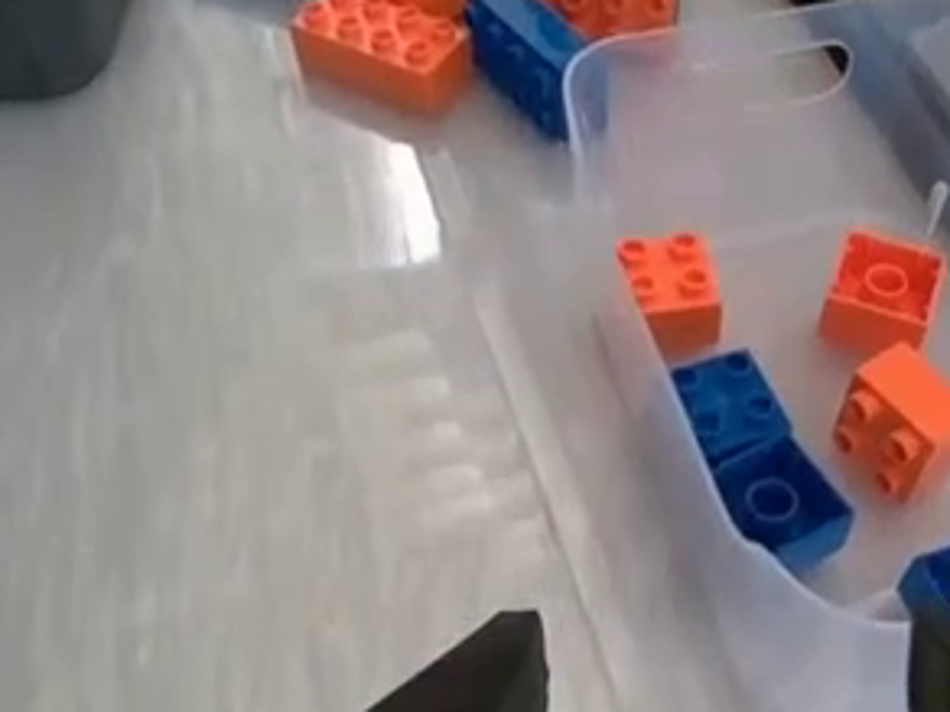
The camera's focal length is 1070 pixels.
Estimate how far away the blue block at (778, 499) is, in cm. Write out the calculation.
Actual span ~ 3.7 cm
Edges: (739, 453), (828, 557)
Span in the image = sqrt((828 - 739)**2 + (557 - 453)**2) = 137 px
Depth = focal length * actual span / span in the image = 1070 * 3.7 / 137 = 28.9 cm
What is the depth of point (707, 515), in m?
0.26
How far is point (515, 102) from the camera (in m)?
0.41
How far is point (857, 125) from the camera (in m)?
0.41
